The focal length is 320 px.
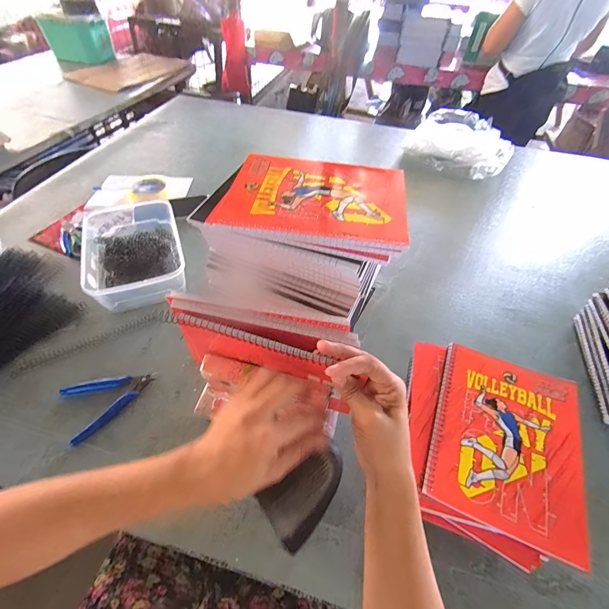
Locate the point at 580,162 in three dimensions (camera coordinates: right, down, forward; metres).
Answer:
(1.005, -0.517, 1.148)

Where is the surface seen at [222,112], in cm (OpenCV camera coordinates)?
(-29.5, -68.6, 113.1)

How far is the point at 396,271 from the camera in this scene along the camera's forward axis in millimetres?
635

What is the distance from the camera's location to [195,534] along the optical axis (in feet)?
1.171

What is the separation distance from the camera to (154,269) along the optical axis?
60.2 centimetres

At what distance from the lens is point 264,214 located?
0.334 metres

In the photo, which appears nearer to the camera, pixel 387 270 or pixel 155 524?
pixel 155 524

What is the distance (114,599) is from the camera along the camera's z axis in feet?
1.425

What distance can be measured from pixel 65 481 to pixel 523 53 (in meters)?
2.078

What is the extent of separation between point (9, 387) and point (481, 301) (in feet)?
2.627

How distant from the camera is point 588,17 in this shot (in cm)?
126.7

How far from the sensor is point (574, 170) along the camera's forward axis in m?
1.121

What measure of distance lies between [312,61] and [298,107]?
424 millimetres

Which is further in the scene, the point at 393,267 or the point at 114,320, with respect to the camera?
the point at 393,267

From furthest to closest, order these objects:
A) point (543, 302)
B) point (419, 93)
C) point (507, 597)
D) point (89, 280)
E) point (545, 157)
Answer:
1. point (419, 93)
2. point (545, 157)
3. point (543, 302)
4. point (89, 280)
5. point (507, 597)

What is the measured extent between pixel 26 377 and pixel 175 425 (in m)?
0.252

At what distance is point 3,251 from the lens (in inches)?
23.35

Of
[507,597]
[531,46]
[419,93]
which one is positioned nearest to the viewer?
[507,597]

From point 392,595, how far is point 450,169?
953 millimetres

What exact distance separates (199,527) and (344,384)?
0.252 metres

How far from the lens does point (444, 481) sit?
1.071 ft

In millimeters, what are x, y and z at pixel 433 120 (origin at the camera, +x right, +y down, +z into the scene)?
(423, -605, 1039)

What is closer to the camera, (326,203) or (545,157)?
(326,203)
